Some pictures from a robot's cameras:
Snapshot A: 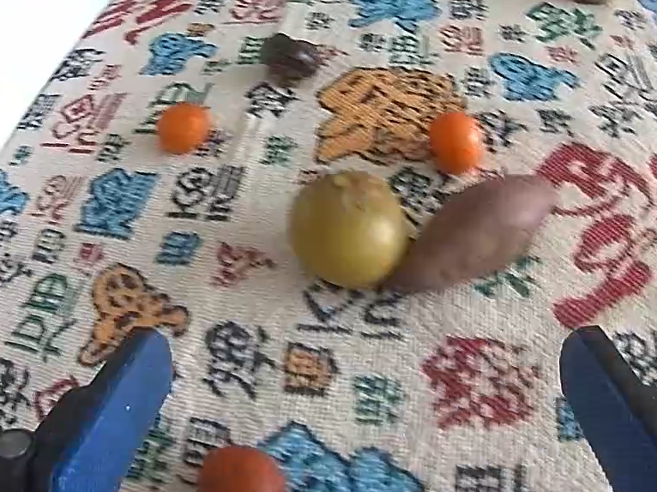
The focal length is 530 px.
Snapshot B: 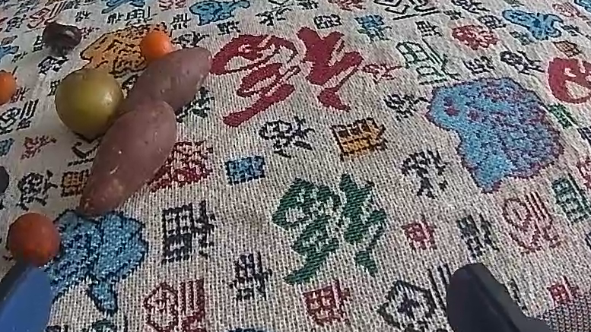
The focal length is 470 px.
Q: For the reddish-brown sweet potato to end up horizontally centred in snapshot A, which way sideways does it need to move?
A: Left.
